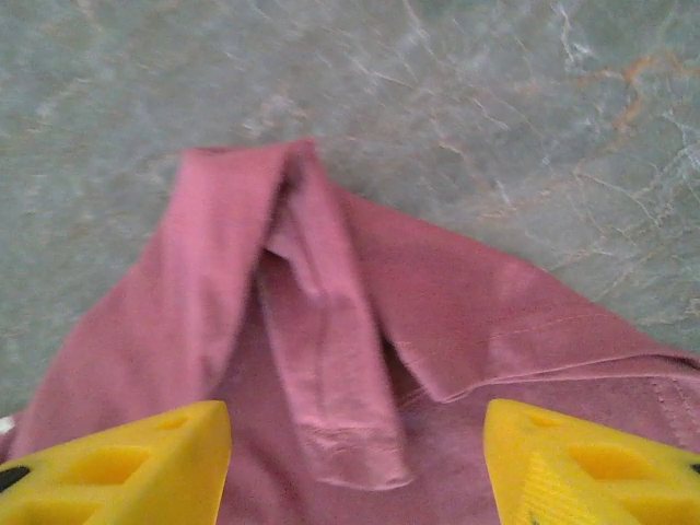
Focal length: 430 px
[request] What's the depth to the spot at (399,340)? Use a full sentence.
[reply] Relative to the camera, the spot at (399,340) sits at a depth of 151 mm.
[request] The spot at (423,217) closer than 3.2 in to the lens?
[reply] no
